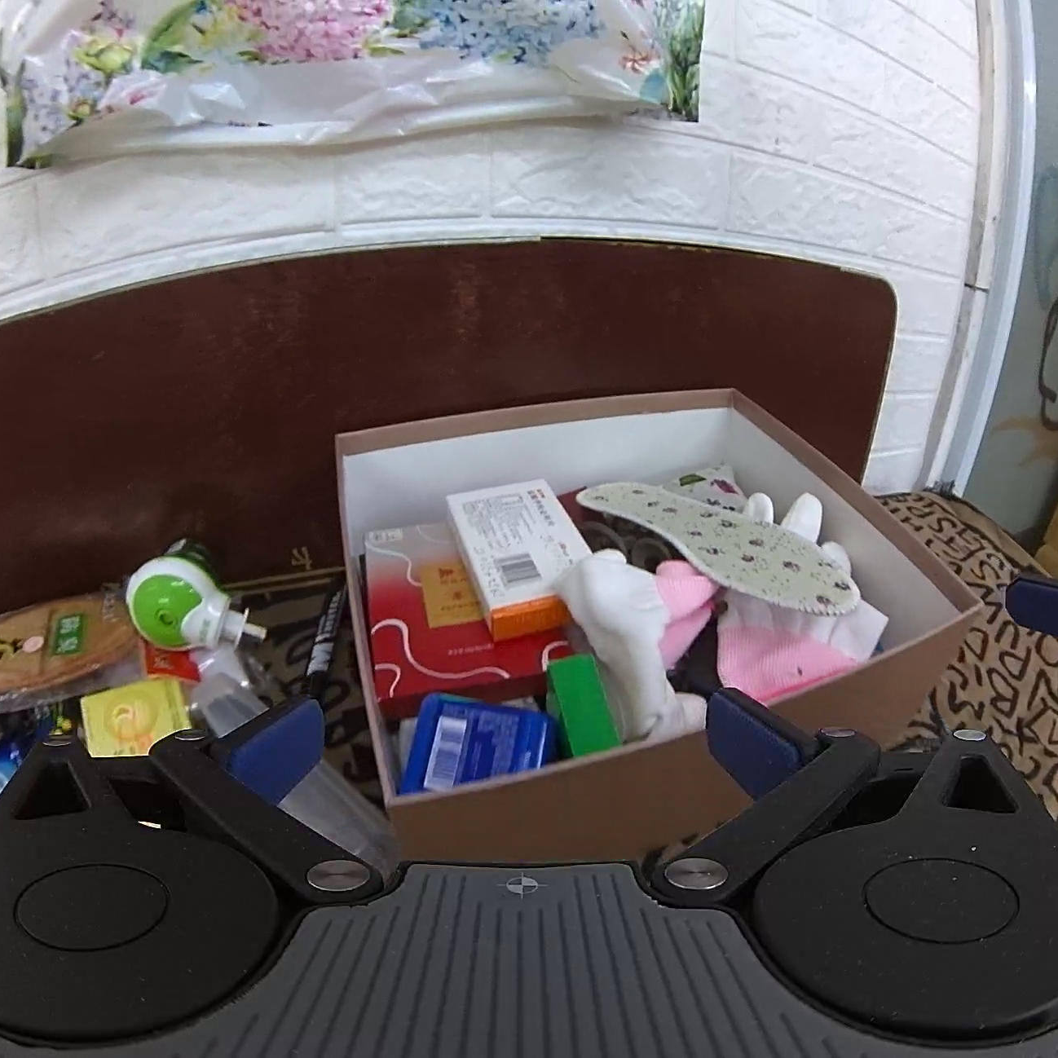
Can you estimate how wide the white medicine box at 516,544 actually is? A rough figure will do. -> approximately 7 centimetres
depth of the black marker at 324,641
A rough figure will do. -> approximately 38 centimetres
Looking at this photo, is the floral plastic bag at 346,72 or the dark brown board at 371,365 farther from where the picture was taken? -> the dark brown board
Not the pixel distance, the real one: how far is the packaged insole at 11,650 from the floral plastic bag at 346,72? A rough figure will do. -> approximately 42 centimetres
